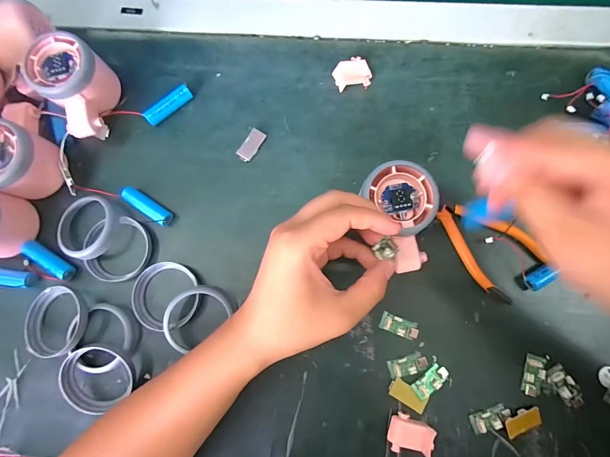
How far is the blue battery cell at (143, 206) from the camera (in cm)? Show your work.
Edges: (122, 189), (171, 223)
True size ≈ 5.5 cm
Size in pixels = sqrt((171 - 122)^2 + (223 - 189)^2) = 60 px
Focal length ≈ 330 px
Distance = focal length * true size / size in pixels = 330 * 5.5 / 60 = 30.2 cm
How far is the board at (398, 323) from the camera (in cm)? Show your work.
Edges: (380, 318), (418, 333)
True size ≈ 3.5 cm
Size in pixels = sqrt((418 - 380)^2 + (333 - 318)^2) = 41 px
Distance = focal length * true size / size in pixels = 330 * 3.5 / 41 = 28.2 cm
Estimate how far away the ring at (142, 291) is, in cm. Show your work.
Edges: (161, 261), (161, 332)
True size ≈ 6.2 cm
Size in pixels = 332 - 261 = 71 px
Distance = focal length * true size / size in pixels = 330 * 6.2 / 71 = 28.8 cm
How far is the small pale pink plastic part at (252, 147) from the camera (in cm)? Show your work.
Edges: (260, 131), (241, 159)
True size ≈ 3.3 cm
Size in pixels = sqrt((260 - 241)^2 + (159 - 131)^2) = 34 px
Distance = focal length * true size / size in pixels = 330 * 3.3 / 34 = 32.0 cm
